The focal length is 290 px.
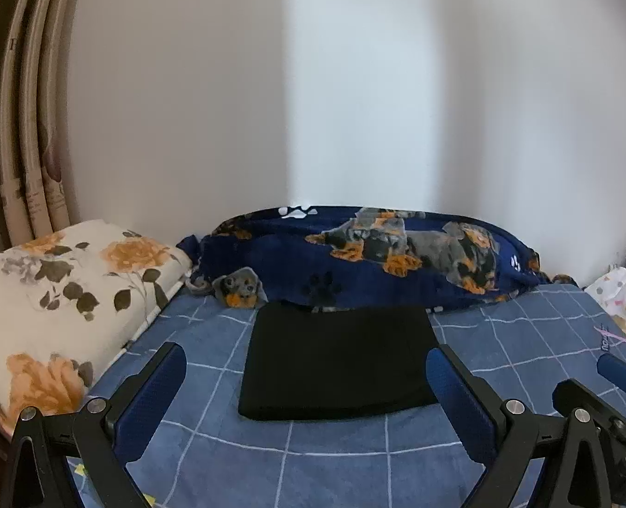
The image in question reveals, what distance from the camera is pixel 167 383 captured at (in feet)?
0.292

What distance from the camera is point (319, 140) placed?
623mm

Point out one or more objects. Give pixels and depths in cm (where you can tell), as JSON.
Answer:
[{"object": "bed", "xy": [326, 466], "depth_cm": 26.9}, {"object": "pillow", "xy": [49, 300]}, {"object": "black pants", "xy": [335, 360], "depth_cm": 39.9}, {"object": "white wall", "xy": [349, 87], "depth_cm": 56.9}]

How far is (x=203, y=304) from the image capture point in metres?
0.580

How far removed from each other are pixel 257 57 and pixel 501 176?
0.688 meters

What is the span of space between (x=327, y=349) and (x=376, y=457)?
185 mm

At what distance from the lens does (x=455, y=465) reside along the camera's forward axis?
24.7 centimetres

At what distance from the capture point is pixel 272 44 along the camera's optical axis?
0.528 m

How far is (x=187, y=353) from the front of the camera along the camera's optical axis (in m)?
0.439

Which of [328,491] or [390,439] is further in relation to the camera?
[390,439]

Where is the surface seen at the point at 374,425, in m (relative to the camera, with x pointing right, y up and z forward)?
(0.084, -0.228, 0.323)

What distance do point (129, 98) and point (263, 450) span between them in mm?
857

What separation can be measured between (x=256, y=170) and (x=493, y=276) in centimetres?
60.5

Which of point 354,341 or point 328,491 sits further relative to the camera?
point 354,341

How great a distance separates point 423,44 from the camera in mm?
506

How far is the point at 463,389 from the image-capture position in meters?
0.078

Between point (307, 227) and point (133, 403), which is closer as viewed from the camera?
point (133, 403)

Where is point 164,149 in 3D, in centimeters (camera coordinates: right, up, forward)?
(-38.5, 27.7, 63.6)
